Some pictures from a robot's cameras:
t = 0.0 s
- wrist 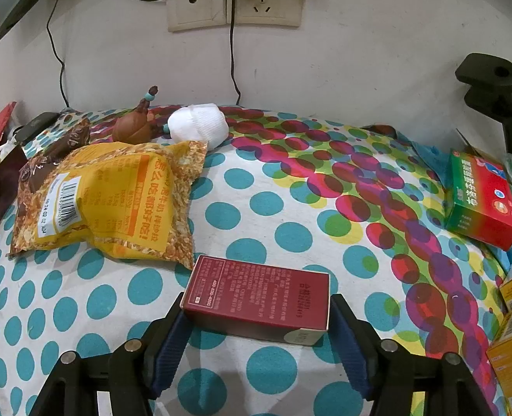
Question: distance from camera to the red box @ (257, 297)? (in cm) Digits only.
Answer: 9.5

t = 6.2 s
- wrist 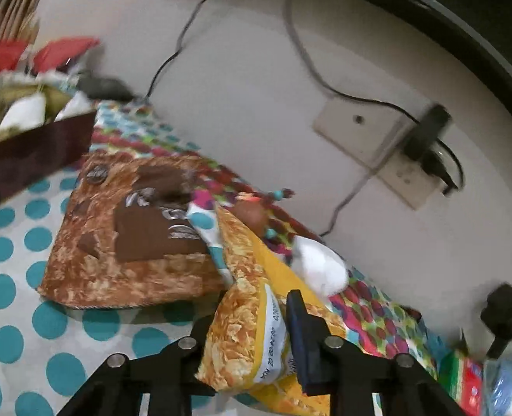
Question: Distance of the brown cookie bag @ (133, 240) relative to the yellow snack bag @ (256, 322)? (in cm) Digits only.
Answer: 8.7

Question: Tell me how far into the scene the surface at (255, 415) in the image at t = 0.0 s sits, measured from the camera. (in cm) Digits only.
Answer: 7.8

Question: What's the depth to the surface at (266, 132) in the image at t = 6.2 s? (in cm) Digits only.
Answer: 32.8

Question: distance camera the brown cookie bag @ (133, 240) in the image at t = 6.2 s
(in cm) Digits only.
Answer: 12.5

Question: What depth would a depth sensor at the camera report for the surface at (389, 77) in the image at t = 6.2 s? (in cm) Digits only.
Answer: 23.5

